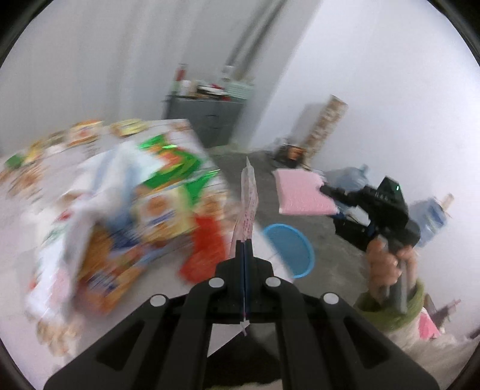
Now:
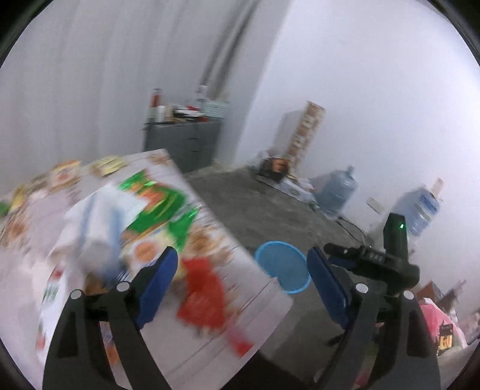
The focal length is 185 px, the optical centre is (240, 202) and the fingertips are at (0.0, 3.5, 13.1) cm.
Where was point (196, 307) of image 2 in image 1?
[197, 267]
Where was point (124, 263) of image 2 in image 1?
[134, 216]
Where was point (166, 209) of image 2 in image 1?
[182, 172]
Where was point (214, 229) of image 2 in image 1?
[227, 196]
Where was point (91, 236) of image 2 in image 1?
[105, 184]
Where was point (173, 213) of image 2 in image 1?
[189, 175]
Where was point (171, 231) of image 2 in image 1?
[184, 189]
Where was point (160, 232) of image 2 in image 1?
[173, 189]
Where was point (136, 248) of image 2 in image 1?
[148, 201]
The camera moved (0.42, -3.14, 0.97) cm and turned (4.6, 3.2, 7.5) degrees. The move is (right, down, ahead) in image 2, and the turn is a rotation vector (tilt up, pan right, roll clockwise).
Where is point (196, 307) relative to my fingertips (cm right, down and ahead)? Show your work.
Match in image 1: (197, 267)
Lens distortion: too large to triangulate
Depth ≈ 23.9 cm
Right of the camera ≈ -6.6 cm
Down from the camera ≈ 15.7 cm
Offset = (right, down, depth) - fingertips = (-6.6, 15.7, 23.9) - (0.0, 3.5, 13.1) = (-6.6, 12.2, 10.8) cm
Would closing now pinch that exact spot? no
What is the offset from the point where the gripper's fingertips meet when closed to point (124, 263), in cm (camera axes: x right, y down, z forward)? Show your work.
Match in image 1: (134, 216)
Lens distortion: too large to triangulate
Depth ≈ 23.9 cm
Right of the camera ≈ -18.1 cm
Down from the camera ≈ 9.6 cm
Offset = (right, down, depth) - fingertips = (-18.1, 9.6, 23.9) - (0.0, 3.5, 13.1) = (-18.1, 6.1, 10.8) cm
Would closing now pinch that exact spot? no
